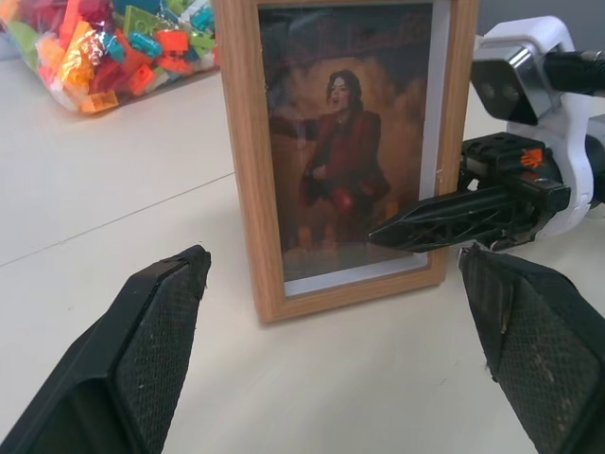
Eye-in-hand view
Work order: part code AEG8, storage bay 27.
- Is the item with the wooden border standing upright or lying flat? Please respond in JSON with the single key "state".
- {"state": "upright"}
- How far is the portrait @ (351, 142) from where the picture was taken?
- 17.9 centimetres
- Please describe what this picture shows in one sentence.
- A robot's gripper fingers are positioned before a wooden-framed picture of a dark-haired person in red on a white table, with another robotic gripper at the right and a clear bag of colourful pieces in the background.
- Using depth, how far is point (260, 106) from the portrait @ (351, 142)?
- 4.8 centimetres
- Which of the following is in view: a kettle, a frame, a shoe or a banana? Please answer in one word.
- Frame
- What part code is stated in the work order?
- The part code stated in the work order is AEG8.
